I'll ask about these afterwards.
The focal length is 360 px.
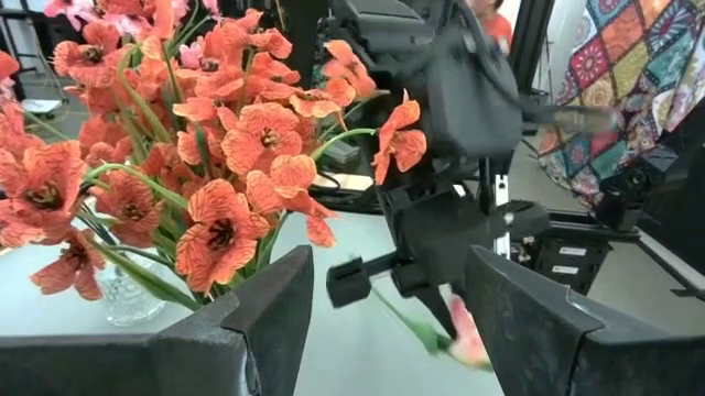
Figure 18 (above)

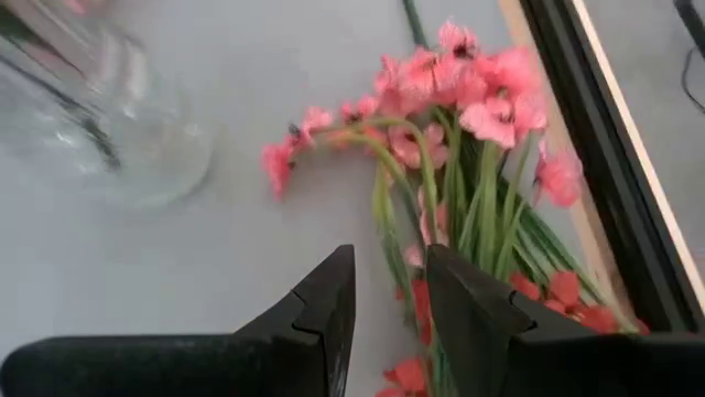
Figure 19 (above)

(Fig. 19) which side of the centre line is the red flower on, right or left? right
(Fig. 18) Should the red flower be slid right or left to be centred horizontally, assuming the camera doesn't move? right
